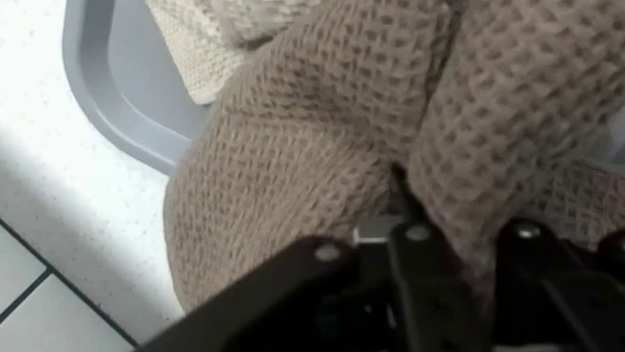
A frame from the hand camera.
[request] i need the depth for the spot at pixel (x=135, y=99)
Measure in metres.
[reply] 0.384m from the camera.
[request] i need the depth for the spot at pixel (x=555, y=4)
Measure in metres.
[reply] 0.113m from the camera.
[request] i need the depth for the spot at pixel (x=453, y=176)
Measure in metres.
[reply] 0.128m from the camera.
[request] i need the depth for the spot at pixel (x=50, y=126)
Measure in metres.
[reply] 0.423m from the camera.
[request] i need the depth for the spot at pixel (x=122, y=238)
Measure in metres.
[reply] 0.457m from the camera.
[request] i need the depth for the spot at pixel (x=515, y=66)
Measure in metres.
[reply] 0.117m from the camera.
